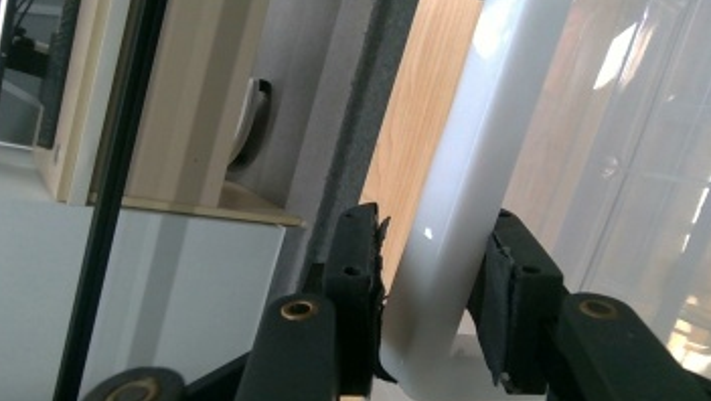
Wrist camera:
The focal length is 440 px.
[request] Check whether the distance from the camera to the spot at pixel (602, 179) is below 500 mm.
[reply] yep
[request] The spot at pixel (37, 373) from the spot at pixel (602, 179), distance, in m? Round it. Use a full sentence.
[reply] Going straight from the spot at pixel (37, 373) to the spot at pixel (602, 179) covers 1.47 m.
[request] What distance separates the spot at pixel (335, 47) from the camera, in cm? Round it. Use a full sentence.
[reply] Looking through the camera, the spot at pixel (335, 47) is about 160 cm away.
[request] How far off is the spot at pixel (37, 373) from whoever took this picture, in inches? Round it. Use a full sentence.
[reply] In camera coordinates, the spot at pixel (37, 373) has a depth of 48 in.
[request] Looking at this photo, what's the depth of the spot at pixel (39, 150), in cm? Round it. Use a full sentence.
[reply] In camera coordinates, the spot at pixel (39, 150) has a depth of 138 cm.
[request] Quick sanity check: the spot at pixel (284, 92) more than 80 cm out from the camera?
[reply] yep
